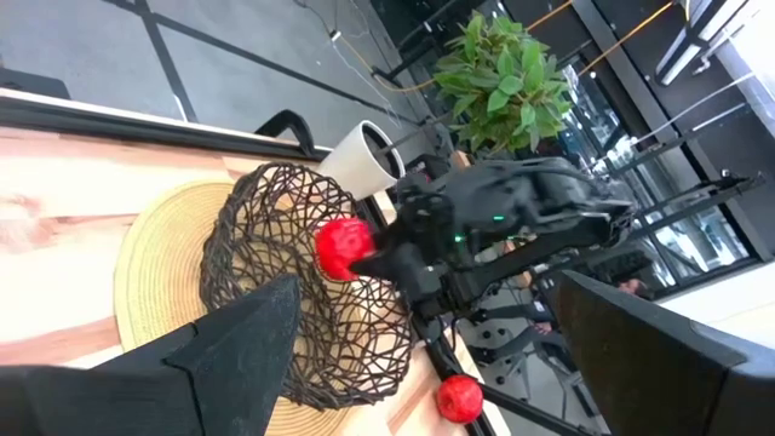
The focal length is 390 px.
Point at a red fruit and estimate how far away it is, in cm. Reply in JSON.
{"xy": [458, 397], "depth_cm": 69.1}
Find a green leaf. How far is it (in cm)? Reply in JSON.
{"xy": [499, 97], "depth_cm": 54.6}
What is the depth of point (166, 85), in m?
1.849
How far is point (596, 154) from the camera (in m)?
4.457
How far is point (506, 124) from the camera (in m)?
0.583
